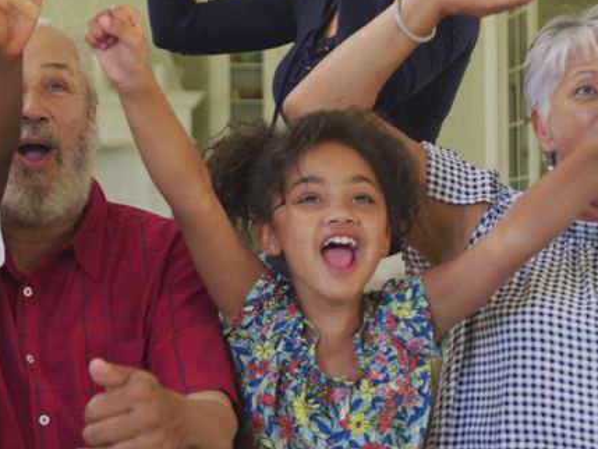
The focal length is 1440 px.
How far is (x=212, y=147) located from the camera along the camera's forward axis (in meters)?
2.04

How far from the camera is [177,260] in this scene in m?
1.92

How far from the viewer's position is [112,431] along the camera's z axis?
4.69ft

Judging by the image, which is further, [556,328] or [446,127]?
[446,127]

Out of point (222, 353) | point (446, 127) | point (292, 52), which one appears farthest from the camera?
point (446, 127)

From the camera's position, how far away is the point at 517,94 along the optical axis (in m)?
6.89

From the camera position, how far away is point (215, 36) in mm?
2678

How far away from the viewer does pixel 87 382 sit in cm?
181

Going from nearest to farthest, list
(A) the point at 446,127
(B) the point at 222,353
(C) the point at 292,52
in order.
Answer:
(B) the point at 222,353 < (C) the point at 292,52 < (A) the point at 446,127

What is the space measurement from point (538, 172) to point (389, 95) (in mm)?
4299

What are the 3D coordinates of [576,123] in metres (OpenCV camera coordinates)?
(0.36, -0.13, 1.93)

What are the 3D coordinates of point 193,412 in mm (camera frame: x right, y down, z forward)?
(-118, 208, 1600)

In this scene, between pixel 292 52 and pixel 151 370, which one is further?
pixel 292 52

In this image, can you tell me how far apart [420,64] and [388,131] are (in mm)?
383

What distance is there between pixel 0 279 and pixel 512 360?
2.18 ft

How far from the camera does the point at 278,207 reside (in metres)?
1.84

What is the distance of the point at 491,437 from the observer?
185cm

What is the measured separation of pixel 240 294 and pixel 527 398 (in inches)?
14.9

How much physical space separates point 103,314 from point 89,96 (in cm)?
36

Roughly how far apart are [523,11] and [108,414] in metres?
5.64

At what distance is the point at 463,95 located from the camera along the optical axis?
27.6 feet

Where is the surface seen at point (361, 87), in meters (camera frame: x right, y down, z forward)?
(0.09, -0.19, 2.00)
